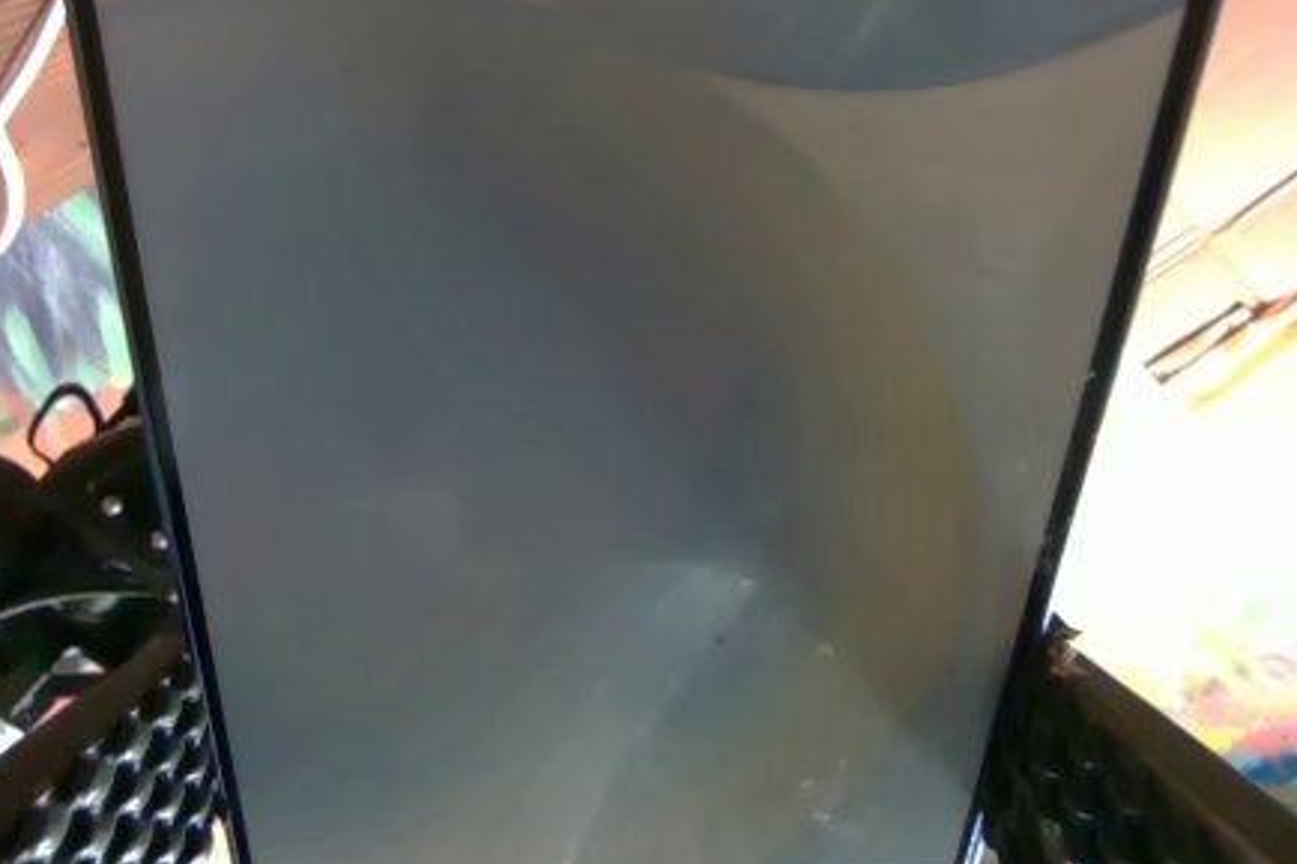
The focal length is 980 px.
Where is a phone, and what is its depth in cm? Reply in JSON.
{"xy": [638, 112], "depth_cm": 6.6}
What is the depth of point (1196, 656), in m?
1.114
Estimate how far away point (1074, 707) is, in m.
0.072
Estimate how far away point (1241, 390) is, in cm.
95.9
